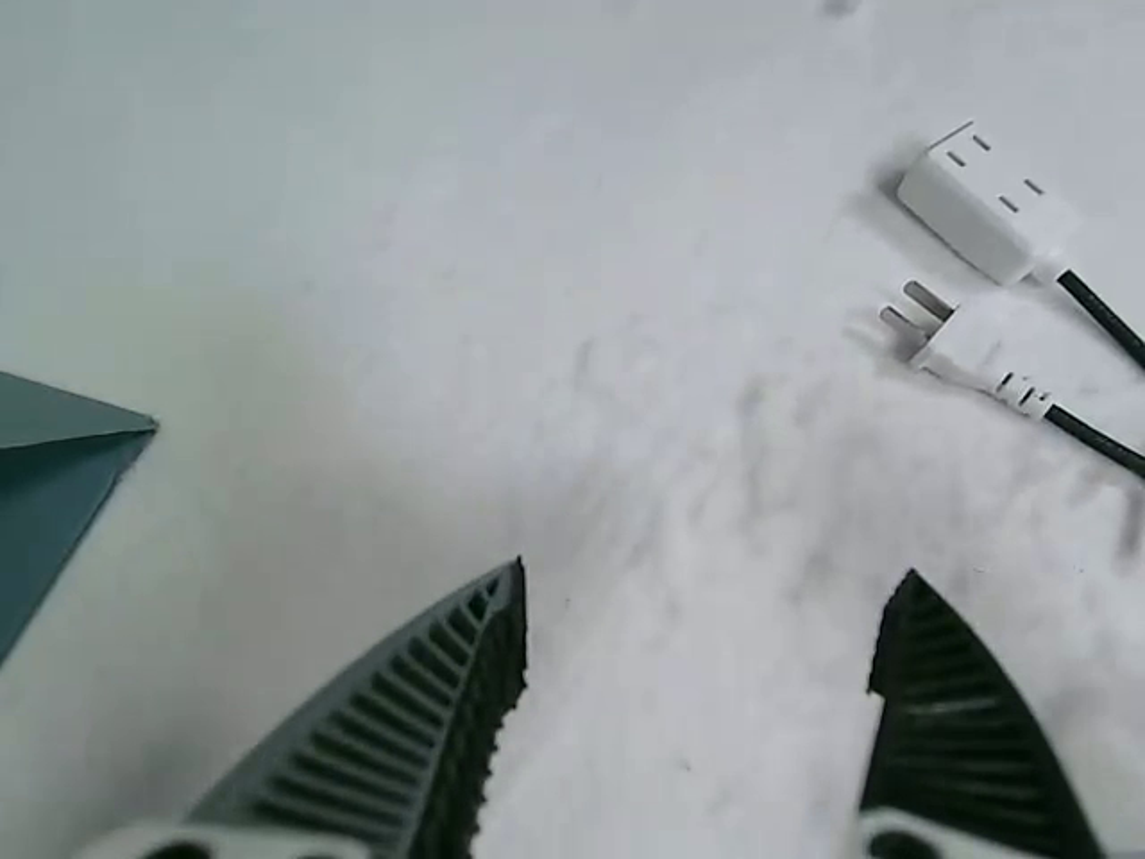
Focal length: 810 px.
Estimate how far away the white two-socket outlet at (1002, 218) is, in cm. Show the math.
Actual size ≈ 5.4 cm
Opposite edges: (927, 151), (1060, 271)
Size in pixels = √((1060 − 927)² + (271 − 151)²) = 179 px
Depth = focal length × actual size ÷ size in pixels = 810 × 5.4 ÷ 179 = 24.4 cm
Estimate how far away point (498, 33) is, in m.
0.312
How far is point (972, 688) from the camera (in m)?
0.094
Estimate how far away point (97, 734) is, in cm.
19.2
